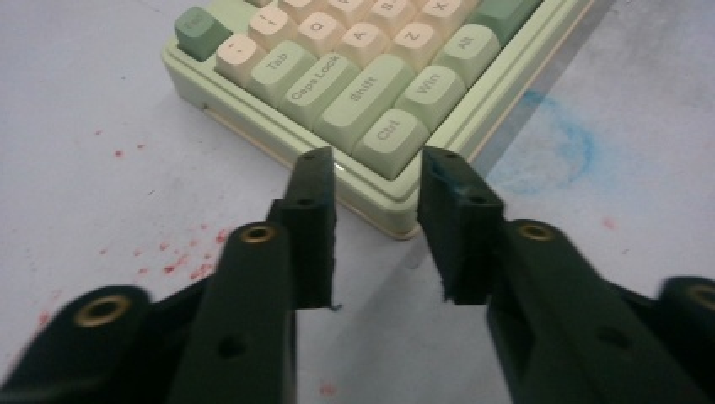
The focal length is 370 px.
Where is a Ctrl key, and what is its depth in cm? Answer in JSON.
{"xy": [390, 143], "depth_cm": 12.0}
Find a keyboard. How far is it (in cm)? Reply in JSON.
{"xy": [371, 78], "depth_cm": 13.4}
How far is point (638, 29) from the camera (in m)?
0.16
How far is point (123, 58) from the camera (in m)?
0.22
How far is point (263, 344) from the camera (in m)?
0.05
